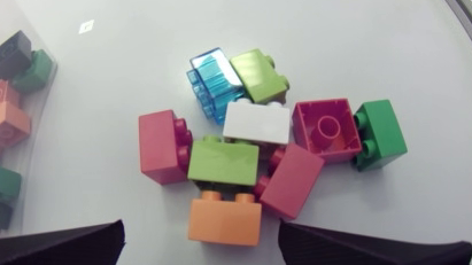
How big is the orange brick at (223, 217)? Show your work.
Real size ≈ 3.1 cm
Edge pixels: (190, 215), (259, 221)
Size in the image = √((259 − 190)² + (221 − 215)²) = 69 px
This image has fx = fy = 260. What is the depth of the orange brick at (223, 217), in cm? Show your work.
Depth = focal length × real size ÷ size in the image = 260 × 3.1 ÷ 69 = 11.7 cm
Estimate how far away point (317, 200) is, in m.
0.14
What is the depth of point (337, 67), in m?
0.16
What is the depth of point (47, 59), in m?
0.19
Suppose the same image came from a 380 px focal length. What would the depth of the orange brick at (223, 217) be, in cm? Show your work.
Depth = focal length × real size ÷ size in the image = 380 × 3.1 ÷ 69 = 17.1 cm
